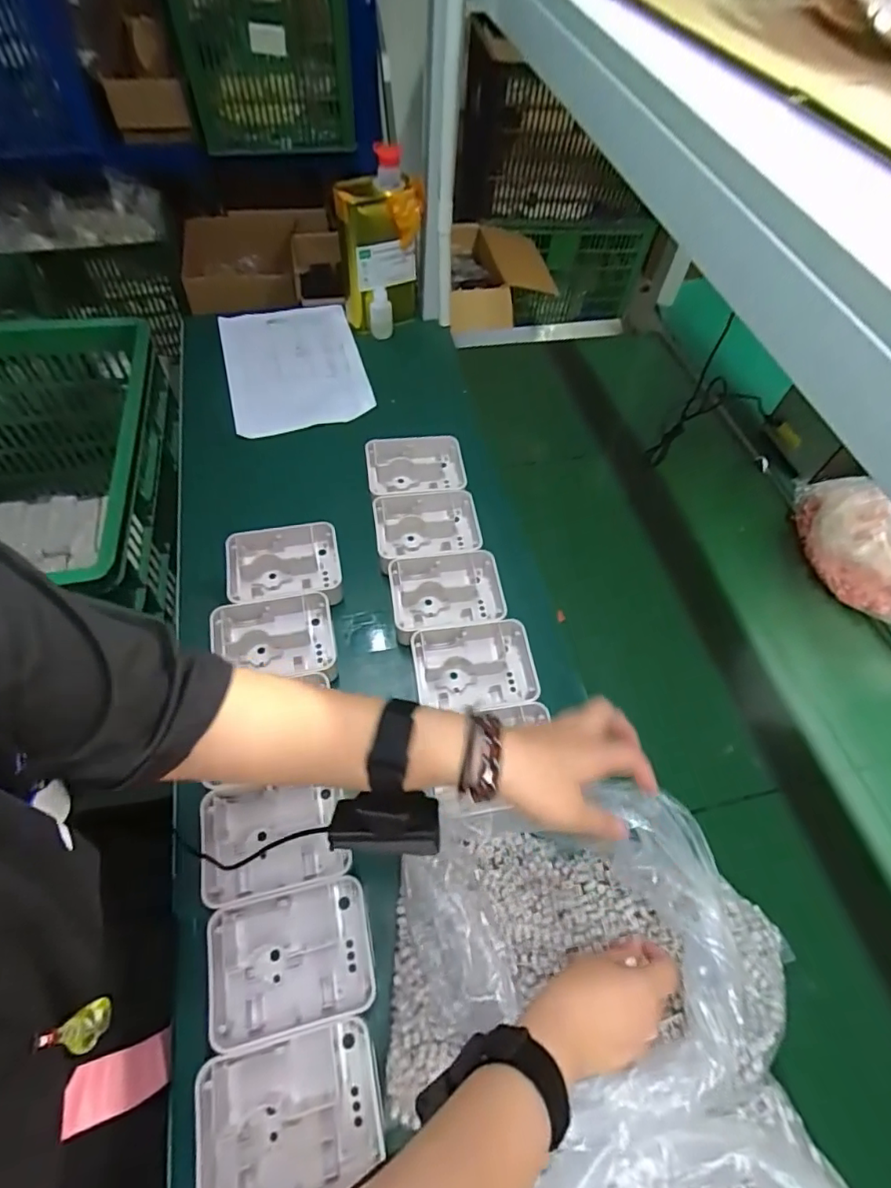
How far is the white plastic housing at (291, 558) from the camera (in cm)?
65.6
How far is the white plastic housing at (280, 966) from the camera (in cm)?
45.7
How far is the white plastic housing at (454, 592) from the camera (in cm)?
64.5
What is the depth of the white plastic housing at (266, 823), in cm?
50.3
